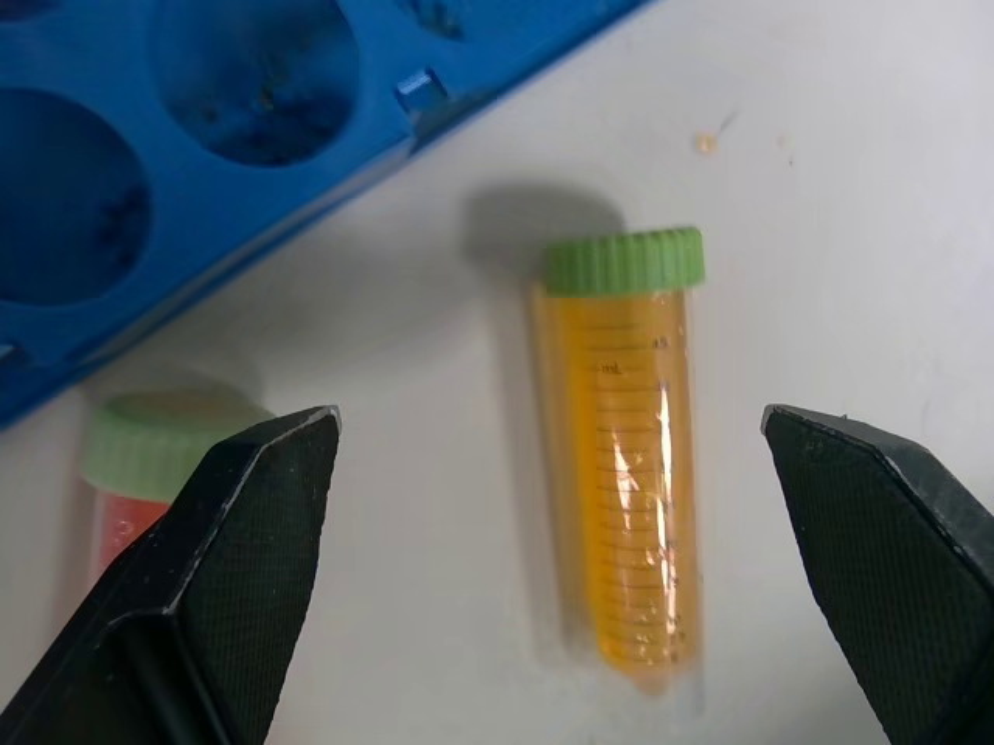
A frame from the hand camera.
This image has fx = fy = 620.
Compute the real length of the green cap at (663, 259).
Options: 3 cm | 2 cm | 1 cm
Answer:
3 cm
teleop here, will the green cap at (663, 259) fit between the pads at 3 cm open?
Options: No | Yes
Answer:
Yes
